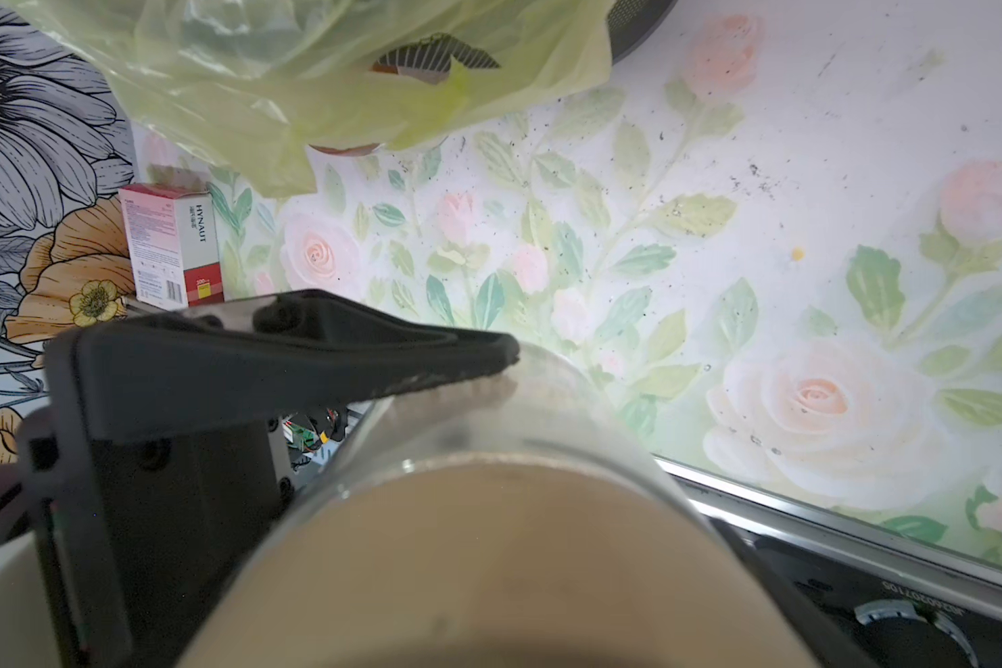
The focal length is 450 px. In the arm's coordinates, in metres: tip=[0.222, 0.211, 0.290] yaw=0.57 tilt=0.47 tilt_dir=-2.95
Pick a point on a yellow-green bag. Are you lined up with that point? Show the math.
Yellow-green bag: pixel (282, 10)
Going straight down, the gripper lands at: (656, 248)
Offset right in the picture: about -0.042 m
Offset up in the picture: about 0.096 m
Picture right, in the arm's axes = (cos(yaw), sin(yaw)) = (cos(0.57), sin(0.57)) = (0.842, 0.540)
Picture up, in the arm's axes = (-sin(yaw), cos(yaw)) = (-0.540, 0.842)
Move = offset right * picture right + offset up * picture up = -0.042 * (0.842, 0.540) + 0.096 * (-0.540, 0.842) = (-0.087, 0.058) m
New position = tip + move = (0.222, 0.211) + (-0.087, 0.058) = (0.135, 0.269) m
Length of the move = sqrt((-0.087)^2 + 0.058^2) = 0.105 m
Lined up (within 0.02 m)? 0.105 >= 0.02, so no
